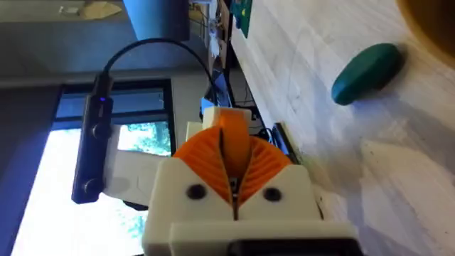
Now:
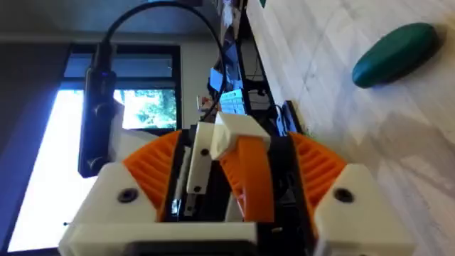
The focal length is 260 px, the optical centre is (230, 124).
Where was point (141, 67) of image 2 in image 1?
[133, 102]
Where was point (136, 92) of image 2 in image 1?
[129, 126]
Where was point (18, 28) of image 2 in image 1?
[10, 72]
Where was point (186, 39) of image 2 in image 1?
[176, 72]
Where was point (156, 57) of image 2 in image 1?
[147, 91]
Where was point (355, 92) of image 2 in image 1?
[336, 110]
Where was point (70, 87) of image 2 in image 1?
[62, 126]
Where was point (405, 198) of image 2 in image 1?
[395, 208]
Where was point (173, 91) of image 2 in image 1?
[166, 123]
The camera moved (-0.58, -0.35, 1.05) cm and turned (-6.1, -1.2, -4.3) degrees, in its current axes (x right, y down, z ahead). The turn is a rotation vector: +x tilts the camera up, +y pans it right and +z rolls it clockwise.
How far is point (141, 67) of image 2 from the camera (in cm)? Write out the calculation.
Match in image 1: (133, 102)
Lens distortion: small
Corrected for the turn = (133, 102) rotated by (6.1, 1.2, 4.3) degrees = (141, 67)
Shift in x = 141 − 141 = 0 px, too small to triangulate
Estimated depth ≈ 367.4 cm
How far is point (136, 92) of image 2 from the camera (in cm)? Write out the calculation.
Match in image 1: (129, 126)
Lens distortion: small
Corrected for the turn = (129, 126) rotated by (6.1, 1.2, 4.3) degrees = (136, 91)
Shift in y = 91 − 92 = -1 px, too small to triangulate
Estimated depth ≈ 352.9 cm
